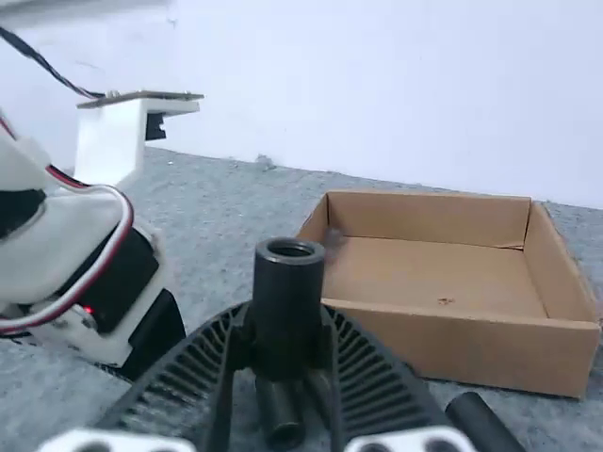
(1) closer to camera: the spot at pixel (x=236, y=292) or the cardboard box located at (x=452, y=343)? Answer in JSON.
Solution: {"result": "cardboard box located at (x=452, y=343)"}
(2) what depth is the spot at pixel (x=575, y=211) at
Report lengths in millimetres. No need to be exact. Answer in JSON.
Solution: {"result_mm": 398}
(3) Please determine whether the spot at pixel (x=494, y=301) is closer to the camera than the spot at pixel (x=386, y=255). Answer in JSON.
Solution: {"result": true}
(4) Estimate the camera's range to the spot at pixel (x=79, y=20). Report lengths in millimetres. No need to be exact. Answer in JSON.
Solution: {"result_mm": 612}
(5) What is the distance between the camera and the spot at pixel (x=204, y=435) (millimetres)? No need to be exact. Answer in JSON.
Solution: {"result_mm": 76}
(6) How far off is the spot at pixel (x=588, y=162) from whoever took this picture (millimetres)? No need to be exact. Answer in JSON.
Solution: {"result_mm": 400}
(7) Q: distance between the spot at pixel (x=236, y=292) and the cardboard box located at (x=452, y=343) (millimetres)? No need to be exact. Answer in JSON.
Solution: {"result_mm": 152}
